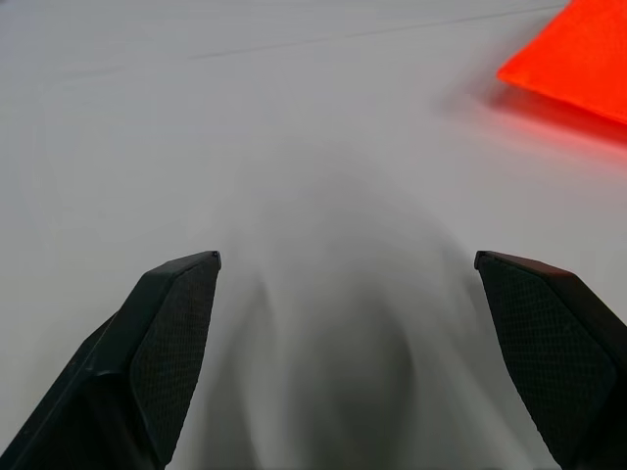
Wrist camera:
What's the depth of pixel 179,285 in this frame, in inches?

3.0 inches

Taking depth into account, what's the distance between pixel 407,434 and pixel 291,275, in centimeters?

6.1 centimeters

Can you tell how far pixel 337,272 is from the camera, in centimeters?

13.4 centimeters

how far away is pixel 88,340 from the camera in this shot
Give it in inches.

2.5 inches

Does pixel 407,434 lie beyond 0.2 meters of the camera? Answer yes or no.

no

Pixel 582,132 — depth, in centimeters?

17.5 centimeters

